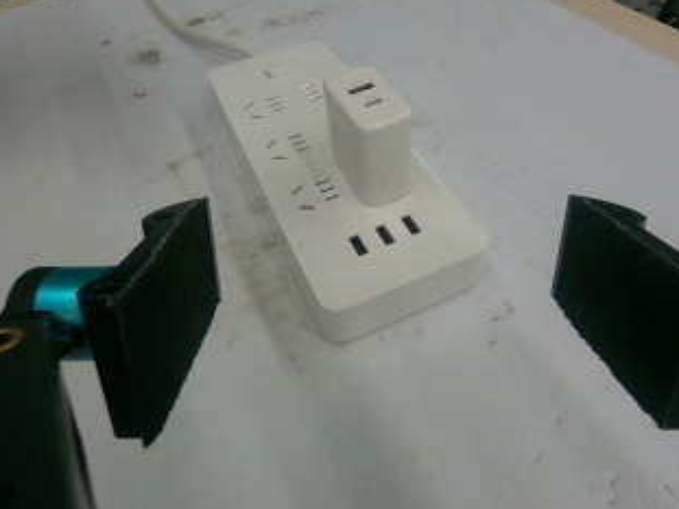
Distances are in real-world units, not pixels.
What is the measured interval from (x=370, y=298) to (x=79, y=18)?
43.1 cm

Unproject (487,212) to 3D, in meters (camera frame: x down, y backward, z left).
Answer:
(-0.023, -0.266, -0.084)

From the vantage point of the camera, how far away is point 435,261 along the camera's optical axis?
0.686 feet

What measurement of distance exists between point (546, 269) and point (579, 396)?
0.067m

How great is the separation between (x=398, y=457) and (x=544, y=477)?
0.056 m

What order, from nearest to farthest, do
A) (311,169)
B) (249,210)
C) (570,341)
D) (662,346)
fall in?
1. (662,346)
2. (570,341)
3. (311,169)
4. (249,210)

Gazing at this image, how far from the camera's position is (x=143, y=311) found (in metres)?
0.080

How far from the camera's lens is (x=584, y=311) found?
0.331ft

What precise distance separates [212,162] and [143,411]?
0.249m

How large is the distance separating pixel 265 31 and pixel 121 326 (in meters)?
0.399

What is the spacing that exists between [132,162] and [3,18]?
0.289m

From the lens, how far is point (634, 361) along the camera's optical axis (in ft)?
0.283

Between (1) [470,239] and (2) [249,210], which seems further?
(2) [249,210]

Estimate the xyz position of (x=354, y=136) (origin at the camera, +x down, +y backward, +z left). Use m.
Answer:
(-0.052, -0.209, -0.007)

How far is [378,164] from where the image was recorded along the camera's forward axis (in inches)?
8.49

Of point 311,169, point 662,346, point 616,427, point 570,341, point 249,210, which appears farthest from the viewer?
point 249,210

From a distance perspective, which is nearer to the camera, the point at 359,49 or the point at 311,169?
the point at 311,169

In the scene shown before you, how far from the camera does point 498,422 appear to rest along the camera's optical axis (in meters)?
0.194

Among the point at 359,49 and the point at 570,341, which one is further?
the point at 359,49

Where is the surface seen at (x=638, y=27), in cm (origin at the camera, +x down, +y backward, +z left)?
(-18.3, -37.4, -24.1)

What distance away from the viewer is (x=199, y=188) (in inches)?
11.55

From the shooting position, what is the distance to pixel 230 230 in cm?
27.0

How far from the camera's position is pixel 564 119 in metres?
0.312
